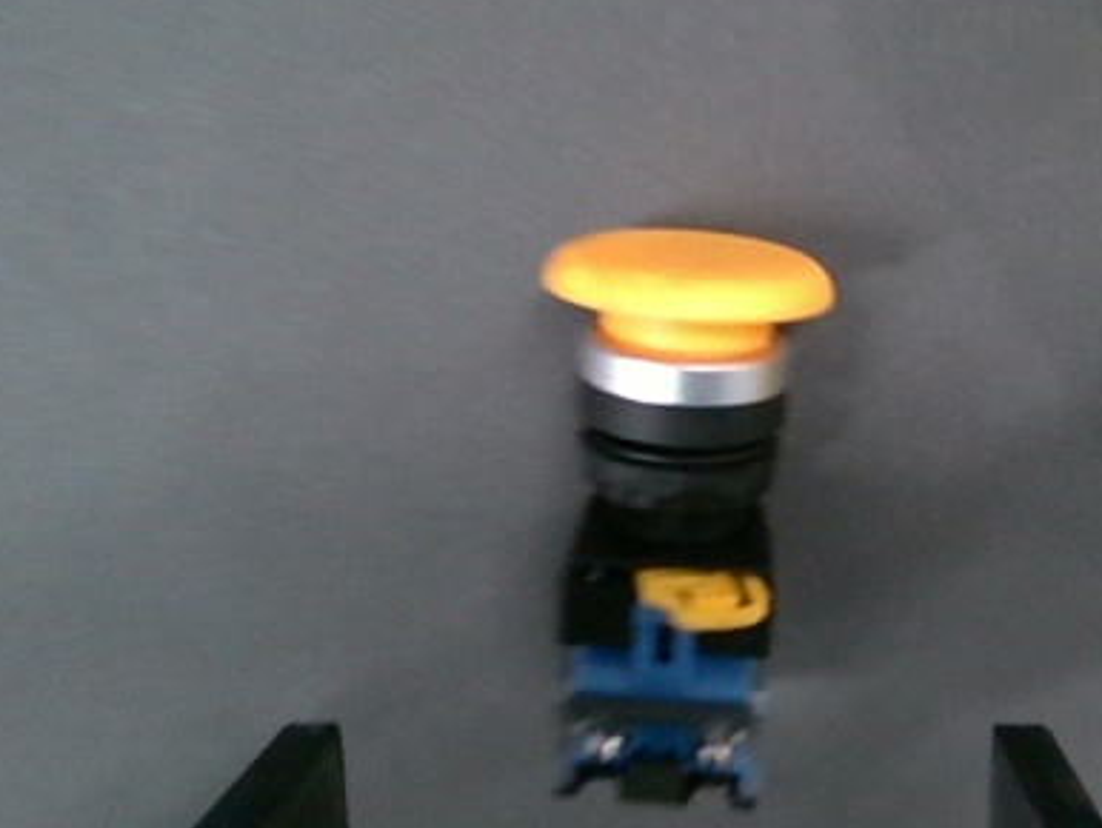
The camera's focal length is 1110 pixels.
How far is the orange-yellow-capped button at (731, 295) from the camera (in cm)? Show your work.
True span ≈ 3.9 cm
Edges: (555, 295), (835, 295)
Apparent span = 835 − 555 = 280 px
Depth = focal length × true span ÷ apparent span = 1110 × 3.9 ÷ 280 = 15.5 cm
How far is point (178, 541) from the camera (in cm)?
18.3
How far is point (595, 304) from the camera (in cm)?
15.1
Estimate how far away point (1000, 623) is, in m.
0.187
